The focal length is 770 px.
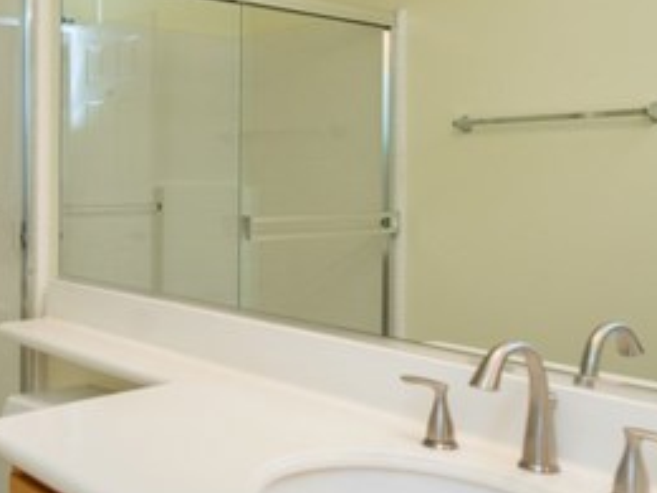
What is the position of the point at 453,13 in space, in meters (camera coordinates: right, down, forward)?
(0.19, -0.37, 1.27)

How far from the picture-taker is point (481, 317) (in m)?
1.27

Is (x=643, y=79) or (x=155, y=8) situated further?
(x=155, y=8)

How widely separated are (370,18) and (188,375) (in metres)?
0.73

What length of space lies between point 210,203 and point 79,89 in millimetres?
548

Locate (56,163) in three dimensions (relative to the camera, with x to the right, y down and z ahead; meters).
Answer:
(-0.74, -0.22, 2.01)

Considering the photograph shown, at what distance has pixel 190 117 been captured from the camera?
5.82 ft

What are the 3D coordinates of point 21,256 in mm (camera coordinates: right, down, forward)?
(-861, 34, 2067)

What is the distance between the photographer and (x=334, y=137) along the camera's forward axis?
1.46 meters

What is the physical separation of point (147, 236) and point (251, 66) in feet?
1.64

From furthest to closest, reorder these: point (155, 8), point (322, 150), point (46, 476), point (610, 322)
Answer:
1. point (155, 8)
2. point (322, 150)
3. point (610, 322)
4. point (46, 476)

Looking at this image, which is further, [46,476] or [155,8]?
[155,8]

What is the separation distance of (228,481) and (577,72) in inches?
28.5

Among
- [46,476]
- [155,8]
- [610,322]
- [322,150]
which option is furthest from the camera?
[155,8]

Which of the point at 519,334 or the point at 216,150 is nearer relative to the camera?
the point at 519,334

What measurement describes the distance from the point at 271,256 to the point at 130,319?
418mm

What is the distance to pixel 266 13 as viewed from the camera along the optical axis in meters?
1.54

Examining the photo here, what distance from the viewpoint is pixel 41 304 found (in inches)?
81.2

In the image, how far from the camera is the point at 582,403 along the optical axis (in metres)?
1.09

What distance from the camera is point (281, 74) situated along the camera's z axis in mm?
1547

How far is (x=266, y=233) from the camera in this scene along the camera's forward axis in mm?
1587

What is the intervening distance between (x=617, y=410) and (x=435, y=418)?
22 cm

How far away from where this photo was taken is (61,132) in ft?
6.51
